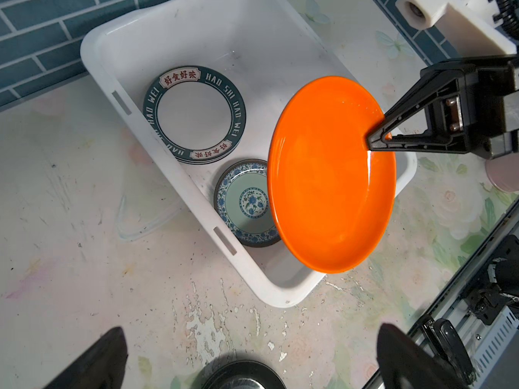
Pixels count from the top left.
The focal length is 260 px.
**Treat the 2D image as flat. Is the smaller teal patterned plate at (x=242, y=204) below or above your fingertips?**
Above.

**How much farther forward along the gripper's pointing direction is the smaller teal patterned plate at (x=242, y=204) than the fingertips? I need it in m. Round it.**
Approx. 0.34 m.

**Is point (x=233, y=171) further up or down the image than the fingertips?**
Up.

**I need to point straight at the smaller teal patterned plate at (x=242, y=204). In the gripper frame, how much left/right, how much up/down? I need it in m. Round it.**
0.01 m to the left; 0.14 m down.

